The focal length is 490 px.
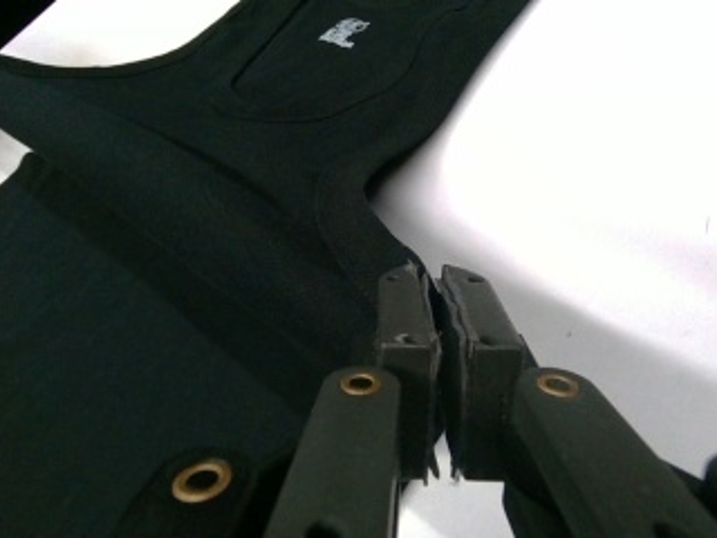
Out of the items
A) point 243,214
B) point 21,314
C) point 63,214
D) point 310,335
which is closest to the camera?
point 310,335

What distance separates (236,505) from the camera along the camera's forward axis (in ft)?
0.174

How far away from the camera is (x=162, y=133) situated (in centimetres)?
27.1

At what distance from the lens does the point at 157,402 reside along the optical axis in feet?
0.679

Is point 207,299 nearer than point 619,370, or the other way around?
point 619,370

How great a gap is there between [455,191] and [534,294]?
0.058 metres

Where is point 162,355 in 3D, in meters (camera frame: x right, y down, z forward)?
(-0.086, 0.038, 0.219)

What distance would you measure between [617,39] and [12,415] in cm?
32.9

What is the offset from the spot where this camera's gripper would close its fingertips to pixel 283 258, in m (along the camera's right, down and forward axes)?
(-0.043, -0.010, 0.077)

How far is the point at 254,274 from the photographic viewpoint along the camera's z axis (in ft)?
0.638

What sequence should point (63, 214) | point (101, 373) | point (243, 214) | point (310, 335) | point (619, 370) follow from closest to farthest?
point (619, 370) < point (310, 335) < point (243, 214) < point (101, 373) < point (63, 214)

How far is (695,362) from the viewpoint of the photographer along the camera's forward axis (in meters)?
0.141

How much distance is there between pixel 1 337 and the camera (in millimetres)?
268

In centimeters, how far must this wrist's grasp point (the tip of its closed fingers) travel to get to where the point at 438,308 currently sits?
1.7

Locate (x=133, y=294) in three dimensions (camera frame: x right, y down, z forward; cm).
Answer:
(-11.1, 1.3, 24.5)

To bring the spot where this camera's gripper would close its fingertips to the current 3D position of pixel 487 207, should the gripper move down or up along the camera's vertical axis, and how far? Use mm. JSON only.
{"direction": "up", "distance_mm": 31}

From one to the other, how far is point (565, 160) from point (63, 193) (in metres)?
0.293

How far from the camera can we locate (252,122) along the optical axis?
0.856ft

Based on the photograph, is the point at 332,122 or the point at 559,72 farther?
the point at 332,122

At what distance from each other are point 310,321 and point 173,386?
2.90 inches

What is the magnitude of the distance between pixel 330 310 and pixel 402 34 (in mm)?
172

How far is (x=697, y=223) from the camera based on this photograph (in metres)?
0.161

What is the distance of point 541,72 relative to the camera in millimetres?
220

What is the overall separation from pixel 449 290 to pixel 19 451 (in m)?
0.225

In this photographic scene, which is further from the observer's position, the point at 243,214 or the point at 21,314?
the point at 21,314

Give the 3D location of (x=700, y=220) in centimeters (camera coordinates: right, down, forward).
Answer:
(11.7, -1.6, 16.1)

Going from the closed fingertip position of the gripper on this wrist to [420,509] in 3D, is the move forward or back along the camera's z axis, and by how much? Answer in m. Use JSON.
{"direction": "forward", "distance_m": 0.039}
